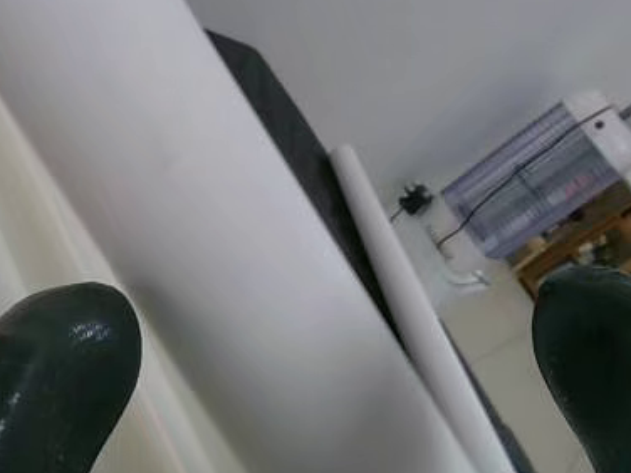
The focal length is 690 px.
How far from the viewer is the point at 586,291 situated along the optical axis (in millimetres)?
92

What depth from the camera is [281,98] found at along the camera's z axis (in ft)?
2.254

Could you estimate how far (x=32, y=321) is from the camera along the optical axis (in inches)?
3.00

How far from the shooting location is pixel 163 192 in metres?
0.094

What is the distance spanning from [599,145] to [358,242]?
0.802m

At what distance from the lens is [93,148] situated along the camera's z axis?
94mm

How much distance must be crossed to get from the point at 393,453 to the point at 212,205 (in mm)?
44

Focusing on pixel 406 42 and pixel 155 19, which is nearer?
pixel 155 19

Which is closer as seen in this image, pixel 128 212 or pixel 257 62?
pixel 128 212

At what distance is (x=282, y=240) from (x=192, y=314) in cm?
1.7

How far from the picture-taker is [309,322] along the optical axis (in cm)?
9.6

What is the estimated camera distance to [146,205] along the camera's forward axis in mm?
95

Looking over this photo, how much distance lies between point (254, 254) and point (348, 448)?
3.0 centimetres

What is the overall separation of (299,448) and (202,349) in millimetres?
19

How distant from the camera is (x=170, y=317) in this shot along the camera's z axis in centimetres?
9.7

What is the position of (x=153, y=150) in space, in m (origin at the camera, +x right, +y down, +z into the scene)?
(-0.023, -0.012, 0.094)

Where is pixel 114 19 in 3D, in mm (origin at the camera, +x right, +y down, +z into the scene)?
(-29, -31, 97)

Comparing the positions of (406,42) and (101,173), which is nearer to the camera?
(101,173)

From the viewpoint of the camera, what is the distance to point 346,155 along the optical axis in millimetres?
668

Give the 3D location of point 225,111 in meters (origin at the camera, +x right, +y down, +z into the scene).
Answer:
(-0.013, -0.019, 0.102)
